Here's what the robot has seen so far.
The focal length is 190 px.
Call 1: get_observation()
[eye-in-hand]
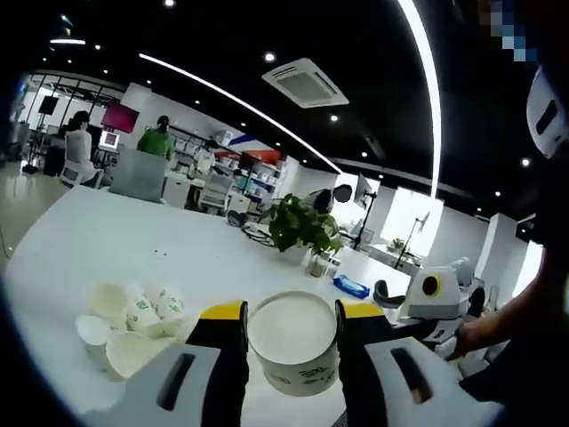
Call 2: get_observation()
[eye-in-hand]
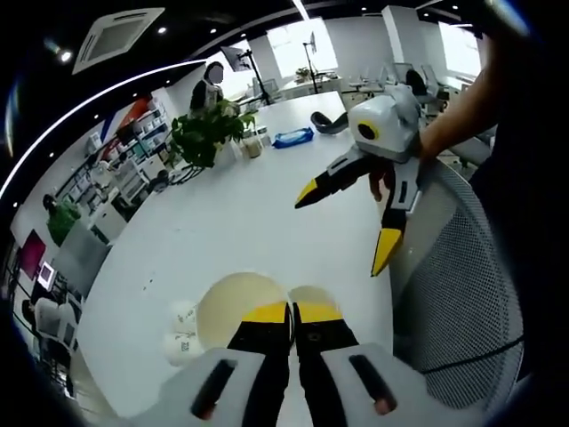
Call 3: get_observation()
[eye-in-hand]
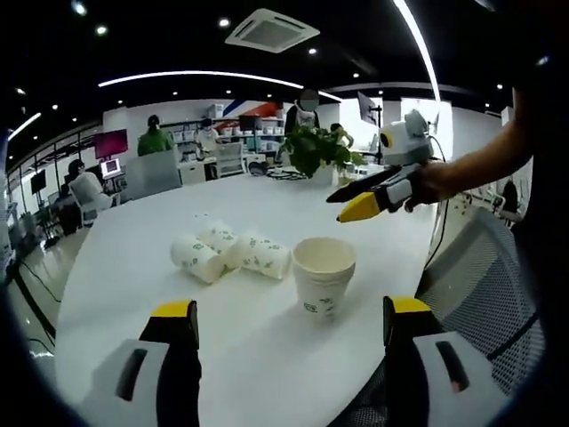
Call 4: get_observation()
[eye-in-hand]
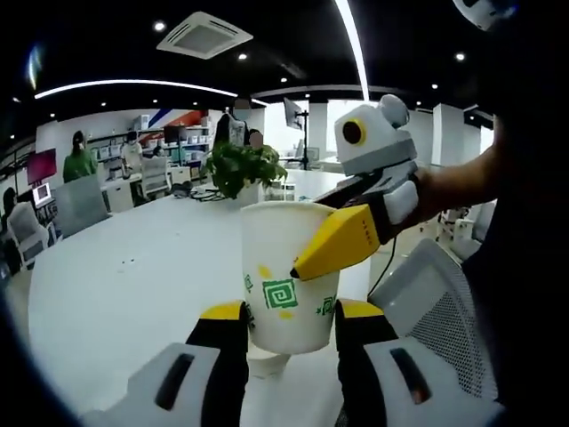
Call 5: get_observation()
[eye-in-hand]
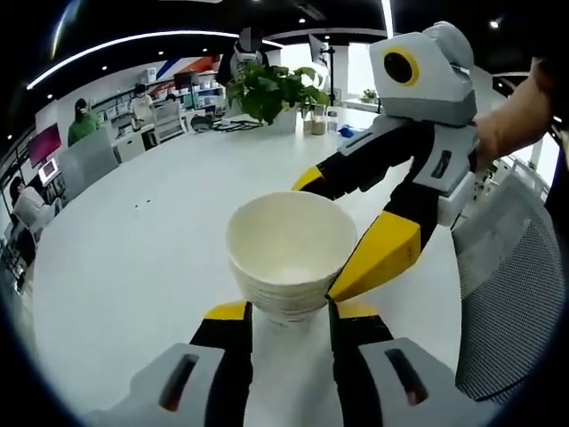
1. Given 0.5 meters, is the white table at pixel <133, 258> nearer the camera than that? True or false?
True
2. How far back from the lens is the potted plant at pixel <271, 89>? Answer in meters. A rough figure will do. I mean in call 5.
0.5 meters
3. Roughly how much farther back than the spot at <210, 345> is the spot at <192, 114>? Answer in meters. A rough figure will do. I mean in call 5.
2.3 meters
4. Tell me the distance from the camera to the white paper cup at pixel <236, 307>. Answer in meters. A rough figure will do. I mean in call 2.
0.1 meters
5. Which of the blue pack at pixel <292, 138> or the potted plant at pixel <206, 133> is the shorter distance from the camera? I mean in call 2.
The potted plant
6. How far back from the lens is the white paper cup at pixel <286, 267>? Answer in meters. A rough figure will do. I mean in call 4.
0.1 meters
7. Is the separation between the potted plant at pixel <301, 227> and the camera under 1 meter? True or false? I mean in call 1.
True
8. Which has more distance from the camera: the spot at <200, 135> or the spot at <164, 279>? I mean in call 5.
The spot at <200, 135>
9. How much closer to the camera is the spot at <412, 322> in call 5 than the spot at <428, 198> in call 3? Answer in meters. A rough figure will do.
0.1 meters
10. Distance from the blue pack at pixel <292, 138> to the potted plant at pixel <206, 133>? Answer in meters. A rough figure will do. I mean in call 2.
0.3 meters
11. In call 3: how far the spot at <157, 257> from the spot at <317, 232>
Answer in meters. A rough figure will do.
0.4 meters
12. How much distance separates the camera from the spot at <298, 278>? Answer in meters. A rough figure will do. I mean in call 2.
0.3 meters
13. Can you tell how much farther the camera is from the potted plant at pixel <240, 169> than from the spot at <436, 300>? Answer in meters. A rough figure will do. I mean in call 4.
0.5 meters
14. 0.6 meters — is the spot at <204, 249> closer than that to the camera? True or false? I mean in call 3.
True
